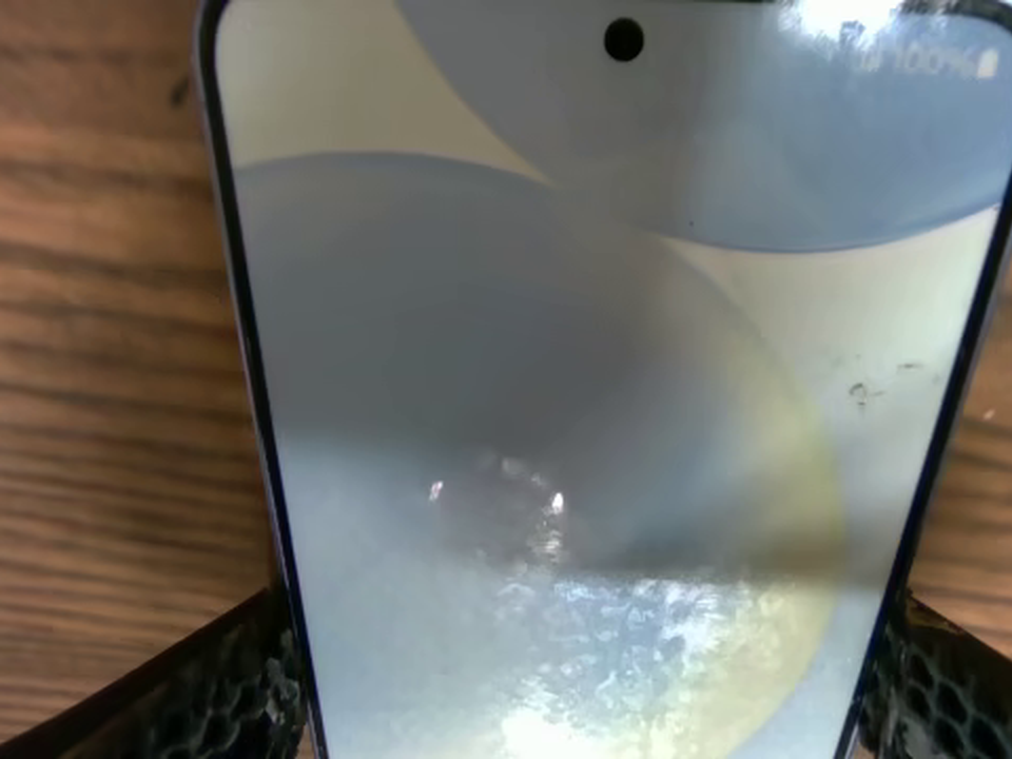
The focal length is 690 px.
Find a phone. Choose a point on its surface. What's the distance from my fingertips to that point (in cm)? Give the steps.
Where the fingertips would meet: pixel (587, 623), depth ≈ 9.5 cm
Phone: pixel (623, 222), depth ≈ 6.5 cm
Ahead = object depth - fingertip depth = 6.5 - 9.5 = -3.0 cm
Right of the fingertips ≈ 0.4 cm
Down from the fingertips ≈ -4.9 cm
Total distance = √(ahead² + right² + down²) = √((-3.0)² + 0.4² + (-4.9)²) = 5.8 cm
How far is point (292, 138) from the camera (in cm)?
6.2
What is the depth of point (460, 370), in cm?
7.2
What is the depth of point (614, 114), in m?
0.061
